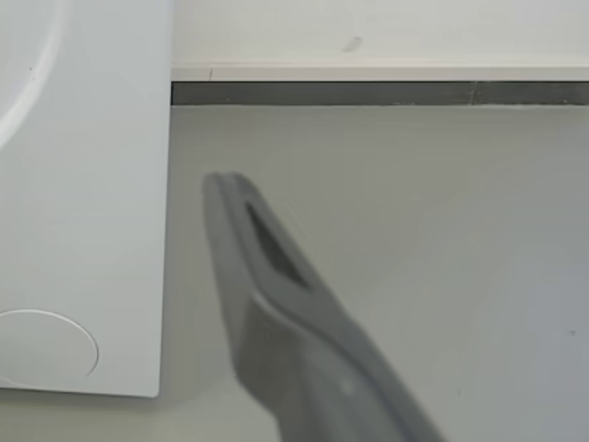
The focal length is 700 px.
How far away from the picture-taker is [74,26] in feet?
1.409

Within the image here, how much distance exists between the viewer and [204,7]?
41.81 inches

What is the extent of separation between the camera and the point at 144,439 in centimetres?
68.4

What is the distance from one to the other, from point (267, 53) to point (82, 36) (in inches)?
28.25

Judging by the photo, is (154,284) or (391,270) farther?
(391,270)

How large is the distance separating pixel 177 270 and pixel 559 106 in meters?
0.723

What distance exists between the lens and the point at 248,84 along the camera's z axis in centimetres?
115.6

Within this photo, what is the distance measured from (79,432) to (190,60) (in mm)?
630

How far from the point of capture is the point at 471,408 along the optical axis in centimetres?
78.9

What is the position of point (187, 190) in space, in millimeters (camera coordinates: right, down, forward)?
(-144, -40, 980)

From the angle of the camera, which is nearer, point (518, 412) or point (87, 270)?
point (87, 270)

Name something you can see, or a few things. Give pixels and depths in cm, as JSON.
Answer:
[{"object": "machine", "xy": [60, 74], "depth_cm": 44.9}]

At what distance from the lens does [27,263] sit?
1.818ft

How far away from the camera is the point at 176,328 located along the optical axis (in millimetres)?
799

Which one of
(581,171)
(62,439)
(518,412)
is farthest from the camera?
(581,171)

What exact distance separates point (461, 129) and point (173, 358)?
635 millimetres

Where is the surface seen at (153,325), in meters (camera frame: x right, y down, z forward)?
(-0.121, 0.093, 0.623)

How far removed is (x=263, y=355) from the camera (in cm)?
9.2
